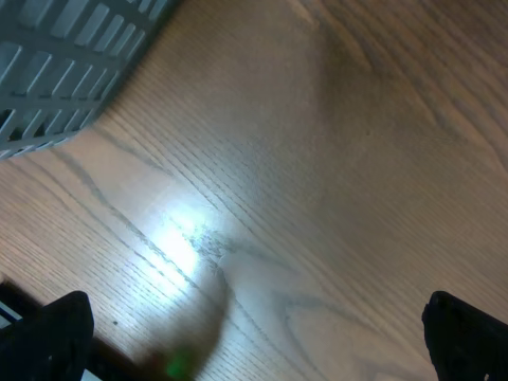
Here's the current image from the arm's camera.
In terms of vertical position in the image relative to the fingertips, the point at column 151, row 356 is further down.
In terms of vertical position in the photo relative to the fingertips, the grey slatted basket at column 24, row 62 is further up.
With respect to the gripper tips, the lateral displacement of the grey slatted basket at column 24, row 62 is 112mm to the left.
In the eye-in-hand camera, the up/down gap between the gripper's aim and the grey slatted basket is 55mm up.
